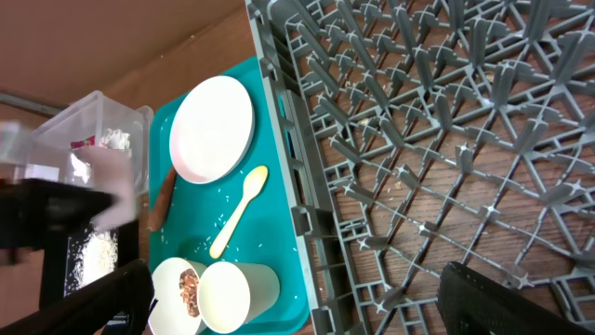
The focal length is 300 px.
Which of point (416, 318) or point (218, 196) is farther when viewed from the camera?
point (218, 196)

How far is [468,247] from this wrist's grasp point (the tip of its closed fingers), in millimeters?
254

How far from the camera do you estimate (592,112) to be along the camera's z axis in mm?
250

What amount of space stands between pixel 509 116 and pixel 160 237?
0.542 meters

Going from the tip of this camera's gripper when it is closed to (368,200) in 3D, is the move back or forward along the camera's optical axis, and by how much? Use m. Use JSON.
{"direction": "forward", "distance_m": 0.242}

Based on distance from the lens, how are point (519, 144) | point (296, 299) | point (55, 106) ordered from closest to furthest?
point (519, 144) → point (296, 299) → point (55, 106)

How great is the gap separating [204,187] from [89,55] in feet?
1.473

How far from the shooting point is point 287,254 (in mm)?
403

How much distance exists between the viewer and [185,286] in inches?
18.04

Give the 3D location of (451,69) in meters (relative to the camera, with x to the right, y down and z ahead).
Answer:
(0.180, -0.111, 0.345)

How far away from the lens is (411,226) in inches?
13.13

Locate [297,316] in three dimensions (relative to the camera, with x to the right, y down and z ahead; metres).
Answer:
(0.004, 0.189, 0.376)

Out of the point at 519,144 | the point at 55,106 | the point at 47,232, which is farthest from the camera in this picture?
the point at 55,106

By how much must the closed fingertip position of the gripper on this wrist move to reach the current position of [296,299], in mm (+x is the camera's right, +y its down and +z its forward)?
(2, 135, 290)

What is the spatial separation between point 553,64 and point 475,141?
0.334 feet

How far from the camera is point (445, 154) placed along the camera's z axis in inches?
13.06

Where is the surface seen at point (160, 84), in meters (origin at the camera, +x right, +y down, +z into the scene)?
(-0.286, -0.174, 0.639)

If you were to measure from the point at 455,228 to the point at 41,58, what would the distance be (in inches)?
34.51

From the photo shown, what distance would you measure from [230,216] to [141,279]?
381mm

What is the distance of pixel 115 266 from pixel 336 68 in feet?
1.782

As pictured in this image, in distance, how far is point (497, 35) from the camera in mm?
323

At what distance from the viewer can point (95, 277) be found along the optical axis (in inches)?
23.62

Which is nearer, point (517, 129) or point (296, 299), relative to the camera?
point (517, 129)

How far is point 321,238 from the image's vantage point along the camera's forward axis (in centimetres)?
32.1

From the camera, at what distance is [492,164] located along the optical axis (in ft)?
1.009

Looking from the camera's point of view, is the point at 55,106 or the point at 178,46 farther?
the point at 55,106

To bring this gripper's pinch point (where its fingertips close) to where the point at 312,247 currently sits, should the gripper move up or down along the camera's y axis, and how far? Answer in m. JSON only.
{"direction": "down", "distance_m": 0.050}
